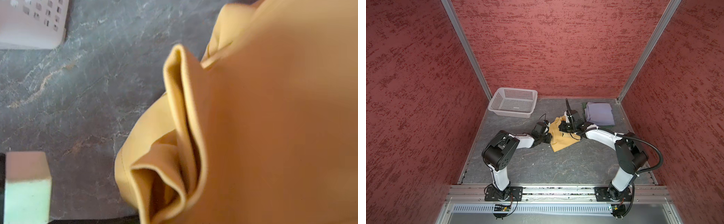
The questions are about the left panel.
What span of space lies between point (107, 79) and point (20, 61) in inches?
7.78

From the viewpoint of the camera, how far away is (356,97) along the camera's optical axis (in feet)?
0.438

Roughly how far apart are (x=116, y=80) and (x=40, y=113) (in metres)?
0.145

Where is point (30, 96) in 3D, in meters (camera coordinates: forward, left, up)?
(0.326, 0.221, 0.022)

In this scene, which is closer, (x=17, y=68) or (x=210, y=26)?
(x=210, y=26)

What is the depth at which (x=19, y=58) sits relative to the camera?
13.91 inches

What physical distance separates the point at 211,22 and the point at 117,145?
0.140 m

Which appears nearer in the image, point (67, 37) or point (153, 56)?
point (153, 56)

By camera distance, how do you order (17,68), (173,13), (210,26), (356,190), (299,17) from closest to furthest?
(356,190)
(299,17)
(210,26)
(173,13)
(17,68)

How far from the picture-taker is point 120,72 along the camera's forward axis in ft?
0.807

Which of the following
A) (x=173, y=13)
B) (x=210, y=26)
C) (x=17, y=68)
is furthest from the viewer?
(x=17, y=68)

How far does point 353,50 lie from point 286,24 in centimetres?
4.0

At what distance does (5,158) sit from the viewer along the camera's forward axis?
0.114m

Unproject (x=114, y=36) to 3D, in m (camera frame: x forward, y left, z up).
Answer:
(0.258, 0.073, 0.078)

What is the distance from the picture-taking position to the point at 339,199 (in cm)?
13.3

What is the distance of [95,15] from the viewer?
10.90 inches

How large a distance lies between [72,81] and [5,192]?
0.671 ft

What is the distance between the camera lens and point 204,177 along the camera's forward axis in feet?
0.299

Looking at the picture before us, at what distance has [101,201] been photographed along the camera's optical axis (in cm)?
23.6

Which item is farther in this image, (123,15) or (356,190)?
(123,15)

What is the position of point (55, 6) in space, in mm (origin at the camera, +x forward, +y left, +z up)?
(271, 148, 117)

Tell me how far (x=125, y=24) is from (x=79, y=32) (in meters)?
0.077

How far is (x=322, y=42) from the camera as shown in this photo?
0.146 metres
